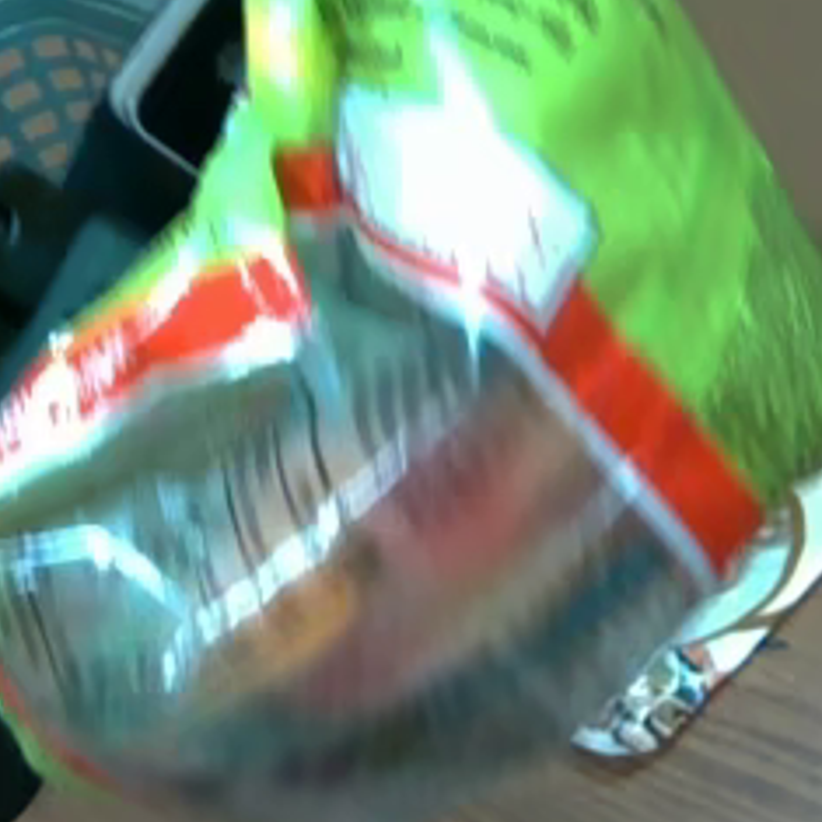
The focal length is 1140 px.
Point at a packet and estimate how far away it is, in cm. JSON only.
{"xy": [372, 477], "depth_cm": 9.7}
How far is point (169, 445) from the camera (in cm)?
10.5
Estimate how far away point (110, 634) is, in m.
0.106
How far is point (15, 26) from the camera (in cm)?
71.1
